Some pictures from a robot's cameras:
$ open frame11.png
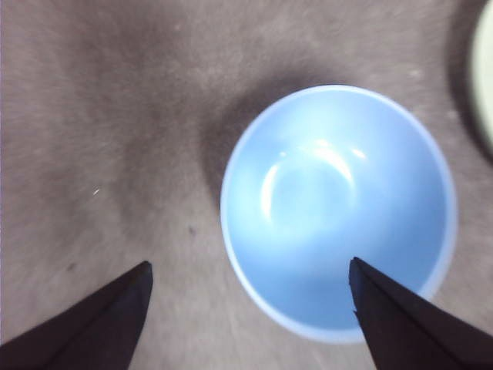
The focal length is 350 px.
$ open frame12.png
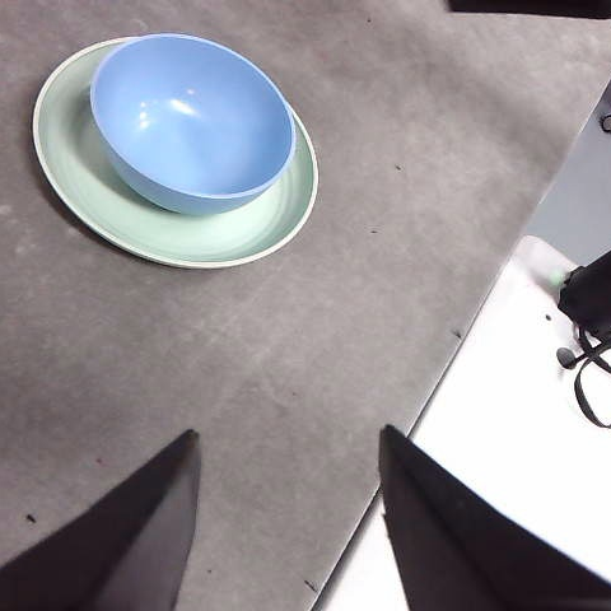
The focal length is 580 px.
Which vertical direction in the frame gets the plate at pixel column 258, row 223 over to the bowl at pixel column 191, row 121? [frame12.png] Up.
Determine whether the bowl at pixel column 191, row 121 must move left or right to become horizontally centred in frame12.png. Right.
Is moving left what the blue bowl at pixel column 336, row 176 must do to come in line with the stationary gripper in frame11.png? Yes.
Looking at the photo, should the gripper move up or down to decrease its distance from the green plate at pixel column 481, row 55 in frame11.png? Up.
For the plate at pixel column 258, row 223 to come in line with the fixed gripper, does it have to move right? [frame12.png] Yes.
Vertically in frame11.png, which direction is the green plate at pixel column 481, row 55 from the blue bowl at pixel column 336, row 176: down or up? Up.
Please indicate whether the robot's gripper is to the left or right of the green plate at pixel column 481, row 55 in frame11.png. Left.
